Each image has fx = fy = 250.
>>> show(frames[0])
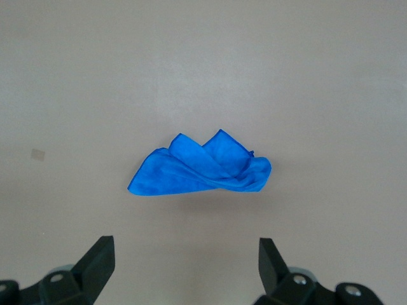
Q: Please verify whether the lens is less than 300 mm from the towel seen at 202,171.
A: No.
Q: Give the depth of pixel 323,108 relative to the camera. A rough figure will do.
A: About 547 mm.
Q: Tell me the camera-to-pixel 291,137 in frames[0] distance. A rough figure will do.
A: About 557 mm.
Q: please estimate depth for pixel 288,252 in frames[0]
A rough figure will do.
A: About 591 mm.
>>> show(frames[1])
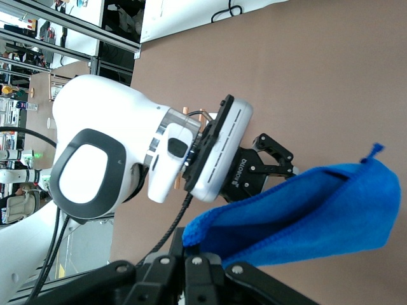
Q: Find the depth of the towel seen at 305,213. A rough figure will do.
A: About 184 mm.
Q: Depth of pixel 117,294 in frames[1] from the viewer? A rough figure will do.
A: About 104 mm.
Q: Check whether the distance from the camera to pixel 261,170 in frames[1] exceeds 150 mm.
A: Yes.
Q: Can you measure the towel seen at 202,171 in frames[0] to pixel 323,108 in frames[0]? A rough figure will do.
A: About 305 mm.
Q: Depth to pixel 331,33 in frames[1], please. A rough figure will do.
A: About 570 mm.
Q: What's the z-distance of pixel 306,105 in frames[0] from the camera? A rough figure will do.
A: About 547 mm.
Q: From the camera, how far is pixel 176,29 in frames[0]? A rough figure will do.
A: About 530 mm.
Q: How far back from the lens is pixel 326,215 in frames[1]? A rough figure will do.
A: About 182 mm.
